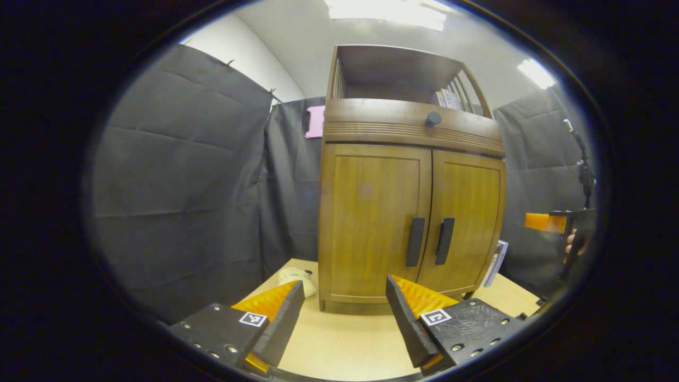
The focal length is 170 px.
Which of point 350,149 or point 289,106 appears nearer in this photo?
point 350,149

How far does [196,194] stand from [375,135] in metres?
1.15

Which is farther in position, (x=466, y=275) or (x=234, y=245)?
(x=234, y=245)

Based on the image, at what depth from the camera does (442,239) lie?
1.264 ft

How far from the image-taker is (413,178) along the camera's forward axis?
41.9cm

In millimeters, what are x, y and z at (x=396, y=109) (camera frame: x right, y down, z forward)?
(167, -277, 418)

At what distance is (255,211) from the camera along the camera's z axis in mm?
1396

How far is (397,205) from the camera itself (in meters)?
0.42

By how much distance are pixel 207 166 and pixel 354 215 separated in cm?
113.6

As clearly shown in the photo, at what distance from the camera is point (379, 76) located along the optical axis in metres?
0.76

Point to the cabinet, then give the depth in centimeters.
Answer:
[411,175], 41.9 centimeters

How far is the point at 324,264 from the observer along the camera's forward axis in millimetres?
443

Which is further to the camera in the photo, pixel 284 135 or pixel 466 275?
pixel 284 135

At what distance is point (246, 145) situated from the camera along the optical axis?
4.386 feet

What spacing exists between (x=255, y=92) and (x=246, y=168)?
984 millimetres

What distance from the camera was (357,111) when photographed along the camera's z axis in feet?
1.40

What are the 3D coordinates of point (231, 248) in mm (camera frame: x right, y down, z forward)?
(-842, 486, 1067)

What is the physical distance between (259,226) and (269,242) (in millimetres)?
192

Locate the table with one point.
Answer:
(344, 339)
